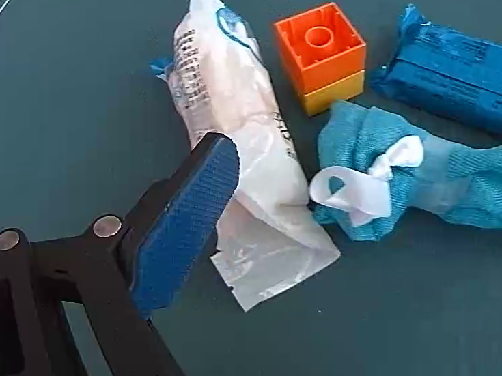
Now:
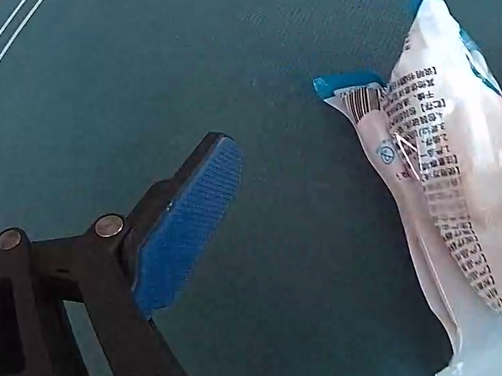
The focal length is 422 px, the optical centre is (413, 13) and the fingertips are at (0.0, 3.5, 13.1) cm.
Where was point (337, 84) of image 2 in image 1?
[164, 64]
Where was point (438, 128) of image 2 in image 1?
[194, 69]
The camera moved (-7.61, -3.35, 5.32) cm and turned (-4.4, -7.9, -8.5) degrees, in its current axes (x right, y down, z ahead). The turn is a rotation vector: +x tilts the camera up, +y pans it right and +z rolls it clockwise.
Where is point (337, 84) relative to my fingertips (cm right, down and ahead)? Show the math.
Match in image 1: (164, 64)
Lens distortion: too large to triangulate
Estimated depth ~ 16.0 cm
Right of the camera = (x - centre x) * depth / focal length = (337 - 413) * 16.0 / 422 = -2.9 cm
Down from the camera = (y - centre y) * depth / focal length = (84 - 13) * 16.0 / 422 = 2.7 cm
Offset = (right, down, depth) - fingertips = (-2.9, 2.7, 16.0) - (0.0, 3.5, 13.1) = (-2.9, -0.8, 2.9) cm
Between the fingers? no
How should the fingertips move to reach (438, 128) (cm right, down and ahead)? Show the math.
Match in image 1: (194, 69)
Lens distortion: too large to triangulate
Estimated depth ~ 11.5 cm
Right of the camera = (x - centre x) * depth / focal length = (438 - 413) * 11.5 / 422 = 0.7 cm
Down from the camera = (y - centre y) * depth / focal length = (128 - 13) * 11.5 / 422 = 3.1 cm
Offset = (right, down, depth) - fingertips = (0.7, 3.1, 11.5) - (0.0, 3.5, 13.1) = (0.7, -0.4, -1.6) cm
Between the fingers? yes
